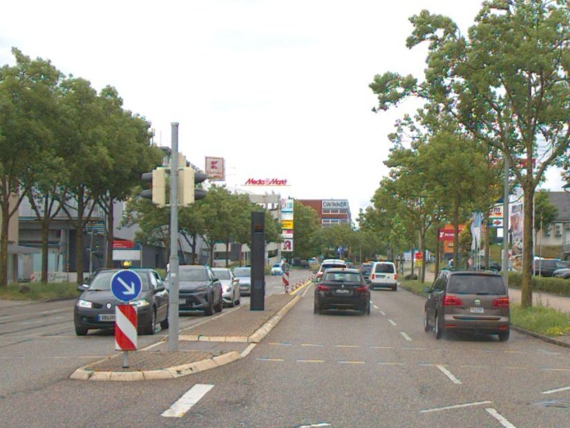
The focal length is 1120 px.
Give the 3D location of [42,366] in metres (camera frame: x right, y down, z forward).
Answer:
(-3.72, 2.23, 17.42)

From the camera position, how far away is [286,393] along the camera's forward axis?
45.4ft

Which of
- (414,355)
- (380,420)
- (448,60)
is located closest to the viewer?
(380,420)

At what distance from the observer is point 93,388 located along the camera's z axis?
564 inches

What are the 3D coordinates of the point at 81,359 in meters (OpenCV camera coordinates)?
(-3.39, 2.33, 18.88)

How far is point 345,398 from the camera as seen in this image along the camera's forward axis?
13.3m

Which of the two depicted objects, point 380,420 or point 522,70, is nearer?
point 380,420

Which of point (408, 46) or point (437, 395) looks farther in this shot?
point (408, 46)

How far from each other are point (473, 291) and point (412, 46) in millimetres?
12320

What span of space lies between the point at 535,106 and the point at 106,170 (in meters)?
25.7

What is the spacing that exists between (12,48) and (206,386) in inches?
1890

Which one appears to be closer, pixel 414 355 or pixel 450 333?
pixel 414 355

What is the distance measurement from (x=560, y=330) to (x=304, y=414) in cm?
1582

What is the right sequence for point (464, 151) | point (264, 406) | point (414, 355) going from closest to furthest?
1. point (264, 406)
2. point (414, 355)
3. point (464, 151)

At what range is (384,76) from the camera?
3625cm

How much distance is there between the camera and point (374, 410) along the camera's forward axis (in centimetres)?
1223

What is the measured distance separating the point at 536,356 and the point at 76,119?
36.6m

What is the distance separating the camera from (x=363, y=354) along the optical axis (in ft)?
66.6

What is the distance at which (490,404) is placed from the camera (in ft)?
42.9

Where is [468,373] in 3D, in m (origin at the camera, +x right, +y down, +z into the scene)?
(2.84, 2.36, 17.13)

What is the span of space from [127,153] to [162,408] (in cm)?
4838

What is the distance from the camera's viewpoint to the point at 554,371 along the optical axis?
1789cm

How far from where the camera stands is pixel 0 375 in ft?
52.6
